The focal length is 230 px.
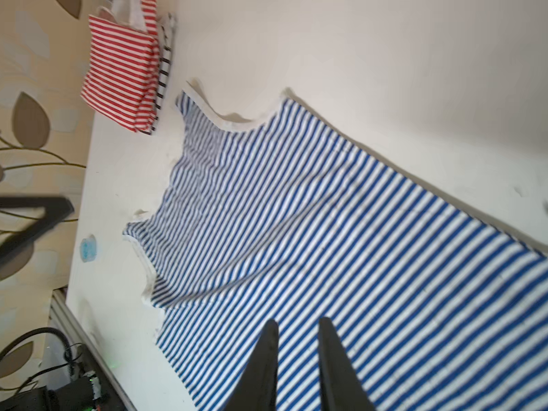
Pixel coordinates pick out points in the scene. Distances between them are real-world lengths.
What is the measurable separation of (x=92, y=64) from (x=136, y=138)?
0.17 meters

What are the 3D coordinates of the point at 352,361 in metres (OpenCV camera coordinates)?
(0.078, 0.143, 0.221)

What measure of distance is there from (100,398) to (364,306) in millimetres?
577

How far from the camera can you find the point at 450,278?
0.576 ft

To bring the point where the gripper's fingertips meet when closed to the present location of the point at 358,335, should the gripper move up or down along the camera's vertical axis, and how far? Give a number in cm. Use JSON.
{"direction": "down", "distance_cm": 6.9}

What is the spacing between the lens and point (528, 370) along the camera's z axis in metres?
0.15

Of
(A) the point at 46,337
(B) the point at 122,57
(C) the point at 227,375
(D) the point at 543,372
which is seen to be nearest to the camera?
(D) the point at 543,372

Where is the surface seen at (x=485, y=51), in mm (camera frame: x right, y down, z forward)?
(169, -115, 164)

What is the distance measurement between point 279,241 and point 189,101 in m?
0.26

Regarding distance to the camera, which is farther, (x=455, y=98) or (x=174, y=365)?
(x=174, y=365)

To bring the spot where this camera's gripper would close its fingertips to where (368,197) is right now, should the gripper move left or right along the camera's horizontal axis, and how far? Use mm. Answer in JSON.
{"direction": "right", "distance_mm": 84}

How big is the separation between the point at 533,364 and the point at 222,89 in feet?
1.36

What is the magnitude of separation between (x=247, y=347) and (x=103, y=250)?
1.378 ft

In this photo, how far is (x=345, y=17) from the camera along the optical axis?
0.759 ft

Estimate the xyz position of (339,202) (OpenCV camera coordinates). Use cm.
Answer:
(6.9, -0.3, 23.1)

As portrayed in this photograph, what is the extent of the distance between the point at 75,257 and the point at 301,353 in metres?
0.65

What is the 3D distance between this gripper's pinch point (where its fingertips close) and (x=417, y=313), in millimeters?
154

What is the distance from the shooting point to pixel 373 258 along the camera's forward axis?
21.1cm

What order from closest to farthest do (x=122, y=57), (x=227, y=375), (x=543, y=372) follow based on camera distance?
(x=543, y=372), (x=227, y=375), (x=122, y=57)

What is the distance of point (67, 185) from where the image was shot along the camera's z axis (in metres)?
0.66

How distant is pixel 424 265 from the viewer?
18.6 centimetres

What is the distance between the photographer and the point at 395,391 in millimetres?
198

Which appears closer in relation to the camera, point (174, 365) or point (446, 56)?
point (446, 56)

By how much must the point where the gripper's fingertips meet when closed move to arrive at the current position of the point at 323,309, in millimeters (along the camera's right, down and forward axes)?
(45, 53, 144)

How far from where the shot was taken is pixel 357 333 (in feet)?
0.72

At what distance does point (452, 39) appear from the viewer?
0.580ft

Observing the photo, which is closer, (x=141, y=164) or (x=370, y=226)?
(x=370, y=226)
